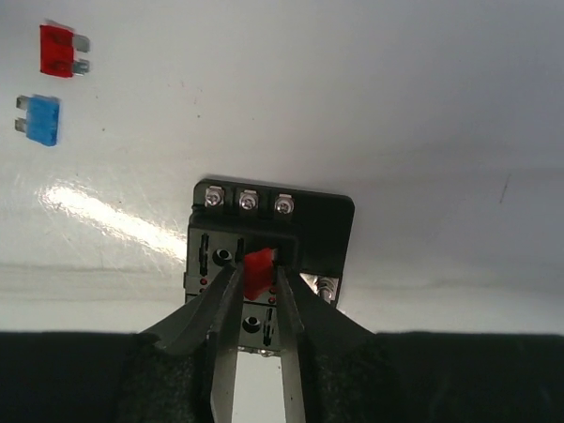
Q: Work out how far the gripper fingertips are from the red fuse @ x=60, y=41.
[A] 0.123 metres [B] 0.070 metres
A: A
